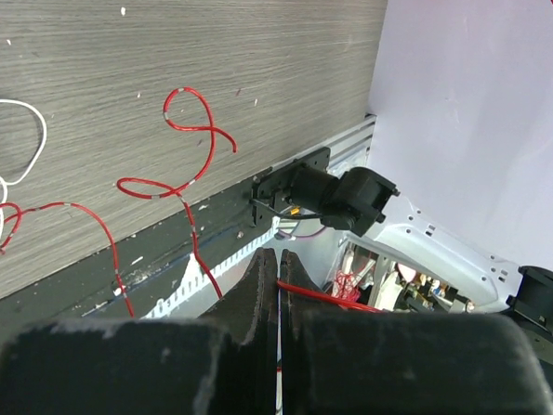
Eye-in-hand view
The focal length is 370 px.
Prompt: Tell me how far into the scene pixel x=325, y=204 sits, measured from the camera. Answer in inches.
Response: 20.1 in.

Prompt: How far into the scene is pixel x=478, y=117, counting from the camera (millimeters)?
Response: 658 mm.

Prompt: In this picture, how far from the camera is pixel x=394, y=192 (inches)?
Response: 19.3 in.

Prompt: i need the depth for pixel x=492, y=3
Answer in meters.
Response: 0.578 m.

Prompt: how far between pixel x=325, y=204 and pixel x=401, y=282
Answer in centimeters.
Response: 105.5 cm.

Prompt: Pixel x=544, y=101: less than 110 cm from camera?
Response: Yep.

